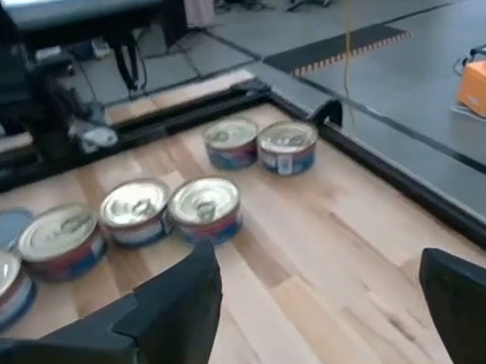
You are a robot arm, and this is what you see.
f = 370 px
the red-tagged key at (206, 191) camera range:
No red-tagged key visible
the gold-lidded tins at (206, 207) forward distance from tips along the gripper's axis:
311 millimeters
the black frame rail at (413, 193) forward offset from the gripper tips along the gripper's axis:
361 millimeters
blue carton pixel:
Not found
